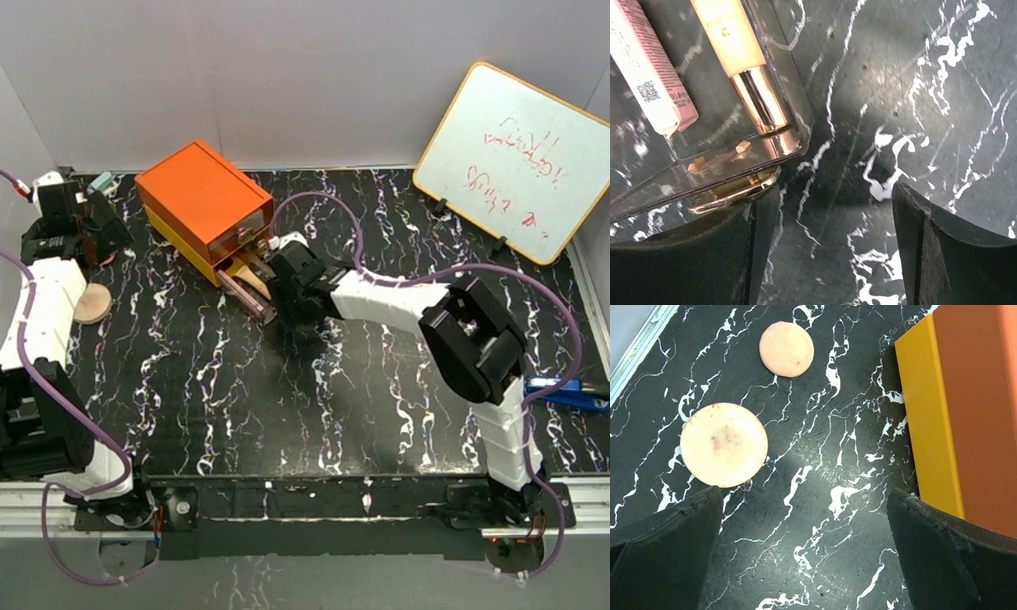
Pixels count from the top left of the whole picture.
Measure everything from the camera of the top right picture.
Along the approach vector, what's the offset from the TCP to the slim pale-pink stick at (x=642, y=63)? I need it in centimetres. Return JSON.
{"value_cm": 2.3}
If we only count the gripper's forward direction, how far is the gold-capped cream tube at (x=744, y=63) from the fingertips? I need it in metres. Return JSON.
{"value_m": 0.031}
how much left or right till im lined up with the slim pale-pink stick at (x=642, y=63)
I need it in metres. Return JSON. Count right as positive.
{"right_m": -0.080}
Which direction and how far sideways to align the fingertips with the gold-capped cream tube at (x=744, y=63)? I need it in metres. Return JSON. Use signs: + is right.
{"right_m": -0.039}
